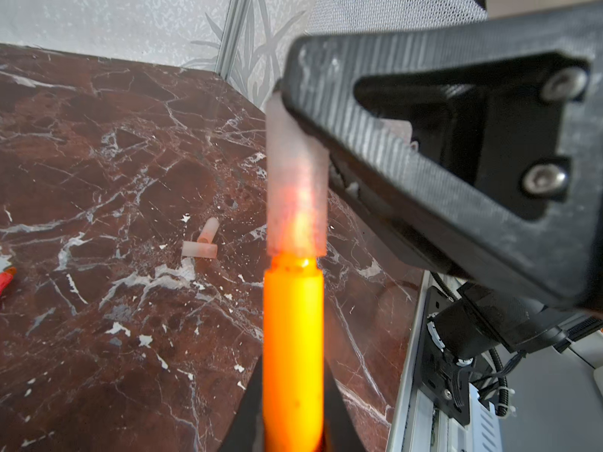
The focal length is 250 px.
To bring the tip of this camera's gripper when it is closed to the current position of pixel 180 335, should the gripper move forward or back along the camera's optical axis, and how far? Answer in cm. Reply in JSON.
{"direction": "forward", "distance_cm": 12.7}

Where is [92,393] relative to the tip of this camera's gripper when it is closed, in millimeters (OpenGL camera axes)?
(-140, -58, -77)

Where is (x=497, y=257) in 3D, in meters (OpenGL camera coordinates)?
(0.043, -0.007, -0.058)

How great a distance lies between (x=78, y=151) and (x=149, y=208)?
11.3cm

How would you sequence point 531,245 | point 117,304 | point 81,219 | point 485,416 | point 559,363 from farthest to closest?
point 559,363 > point 485,416 > point 81,219 > point 117,304 > point 531,245

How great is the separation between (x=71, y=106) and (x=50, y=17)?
0.707 ft

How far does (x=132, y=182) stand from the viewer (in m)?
0.308

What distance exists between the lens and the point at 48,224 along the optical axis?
0.751 feet

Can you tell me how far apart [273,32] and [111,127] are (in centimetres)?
50.2

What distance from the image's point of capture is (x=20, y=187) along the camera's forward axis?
0.785 ft

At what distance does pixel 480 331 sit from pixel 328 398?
332 millimetres

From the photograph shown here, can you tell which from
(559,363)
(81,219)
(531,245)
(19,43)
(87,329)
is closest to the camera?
(531,245)

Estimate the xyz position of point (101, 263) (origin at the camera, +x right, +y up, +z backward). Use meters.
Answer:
(-0.185, -0.033, -0.229)

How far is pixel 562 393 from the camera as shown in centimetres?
43.4

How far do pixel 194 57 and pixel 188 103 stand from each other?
0.839 feet

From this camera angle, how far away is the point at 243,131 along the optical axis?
542mm

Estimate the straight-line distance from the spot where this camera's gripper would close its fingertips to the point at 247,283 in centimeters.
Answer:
20.6

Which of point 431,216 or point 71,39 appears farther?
point 71,39

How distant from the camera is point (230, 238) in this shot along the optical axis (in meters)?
0.324

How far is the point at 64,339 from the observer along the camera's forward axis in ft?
0.597

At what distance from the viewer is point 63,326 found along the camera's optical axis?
0.187m

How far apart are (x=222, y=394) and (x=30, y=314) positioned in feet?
0.508

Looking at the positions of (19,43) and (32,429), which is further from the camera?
(19,43)

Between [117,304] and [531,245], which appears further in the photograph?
[117,304]

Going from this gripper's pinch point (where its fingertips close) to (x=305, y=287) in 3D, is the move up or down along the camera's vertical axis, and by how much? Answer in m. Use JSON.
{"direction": "up", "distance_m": 0.037}

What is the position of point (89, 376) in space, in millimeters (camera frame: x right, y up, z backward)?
(-151, -100, -176)

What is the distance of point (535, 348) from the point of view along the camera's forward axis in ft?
0.921
